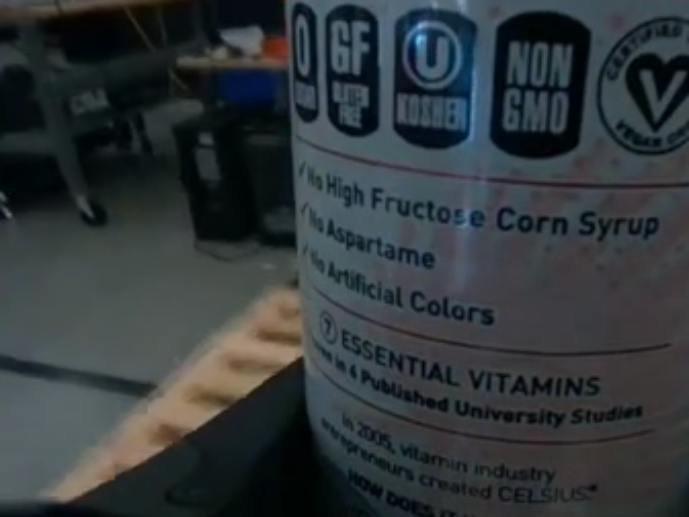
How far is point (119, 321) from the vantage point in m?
2.514

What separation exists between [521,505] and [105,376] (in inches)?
89.44

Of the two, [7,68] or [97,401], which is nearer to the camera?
[97,401]

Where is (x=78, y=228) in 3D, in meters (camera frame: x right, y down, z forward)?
(-1.238, -0.137, 3.379)

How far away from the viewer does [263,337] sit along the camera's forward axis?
35.1cm

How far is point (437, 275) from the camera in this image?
6.2 cm

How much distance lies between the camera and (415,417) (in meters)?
0.068

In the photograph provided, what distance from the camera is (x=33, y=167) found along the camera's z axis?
3781 millimetres

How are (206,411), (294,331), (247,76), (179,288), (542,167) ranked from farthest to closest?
(247,76)
(179,288)
(294,331)
(206,411)
(542,167)

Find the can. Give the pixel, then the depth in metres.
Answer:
(546, 255), 0.058 metres

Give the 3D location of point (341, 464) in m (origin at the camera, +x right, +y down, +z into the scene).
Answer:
(0.000, 0.024, 0.078)

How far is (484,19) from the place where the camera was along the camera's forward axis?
53 mm

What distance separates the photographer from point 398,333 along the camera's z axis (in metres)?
0.066

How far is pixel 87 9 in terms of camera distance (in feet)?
10.749

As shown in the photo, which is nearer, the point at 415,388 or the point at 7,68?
the point at 415,388

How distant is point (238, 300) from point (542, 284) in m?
2.538

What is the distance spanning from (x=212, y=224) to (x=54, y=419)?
1219mm
